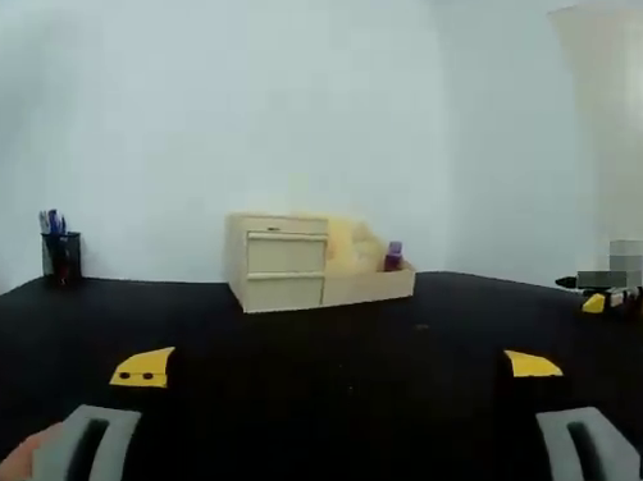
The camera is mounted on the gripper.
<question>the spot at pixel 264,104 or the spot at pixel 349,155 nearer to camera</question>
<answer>the spot at pixel 264,104</answer>
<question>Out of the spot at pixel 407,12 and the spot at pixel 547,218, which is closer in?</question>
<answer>the spot at pixel 547,218</answer>
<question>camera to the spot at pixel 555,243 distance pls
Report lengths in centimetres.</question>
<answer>roughly 54.6 centimeters</answer>
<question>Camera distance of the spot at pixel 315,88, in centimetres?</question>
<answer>roughly 61.6 centimeters</answer>
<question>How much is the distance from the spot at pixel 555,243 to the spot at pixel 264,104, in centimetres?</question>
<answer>roughly 84.9 centimeters</answer>
